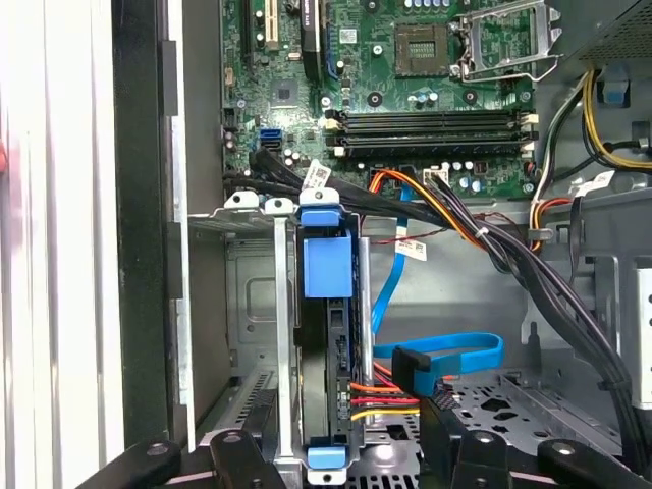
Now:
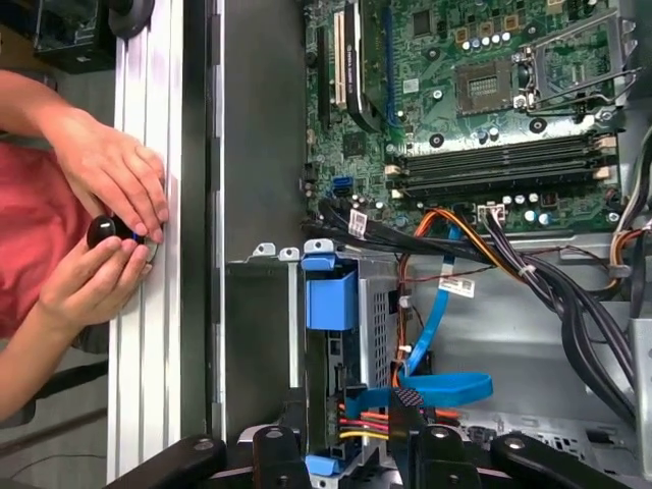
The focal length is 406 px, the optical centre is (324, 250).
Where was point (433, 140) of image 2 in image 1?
[371, 98]
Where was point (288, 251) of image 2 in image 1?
[277, 202]
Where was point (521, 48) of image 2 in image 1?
[457, 17]
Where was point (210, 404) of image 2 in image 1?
[171, 408]
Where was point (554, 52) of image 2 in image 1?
[485, 28]
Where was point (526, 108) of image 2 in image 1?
[461, 78]
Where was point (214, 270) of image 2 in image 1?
[172, 225]
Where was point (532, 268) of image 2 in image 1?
[486, 230]
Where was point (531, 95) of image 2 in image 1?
[465, 65]
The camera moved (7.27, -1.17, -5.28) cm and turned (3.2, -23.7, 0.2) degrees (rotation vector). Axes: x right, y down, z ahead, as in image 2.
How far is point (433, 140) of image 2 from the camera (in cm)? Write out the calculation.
Match in image 1: (371, 98)
Lens distortion: small
Without the rotation = (371, 98) rotated by (-3.2, 23.7, -0.2) degrees = (557, 103)
Disparity in x = 557 - 433 = 124 px
Pixels from centre = 557 - 324 = 233 px
Depth = (focal length · move right - pixels from centre · move ahead) / disparity = (406 · 7.27 - 233 · (-5.28)) / 124 = (2951.62 - (-1230.24)) / 124 = 4181.86 / 124 = 33.7 cm
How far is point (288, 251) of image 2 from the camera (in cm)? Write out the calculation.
Match in image 1: (277, 202)
Lens distortion: small
Without the rotation = (277, 202) rotated by (-3.2, 23.7, -0.2) degrees = (449, 224)
Disparity in x = 449 - 288 = 161 px
Pixels from centre = 449 - 324 = 125 px
Depth = (focal length · move right - pixels from centre · move ahead) / disparity = (406 · 7.27 - 125 · (-5.28)) / 161 = (2951.62 - (-660)) / 161 = 3611.62 / 161 = 22.4 cm
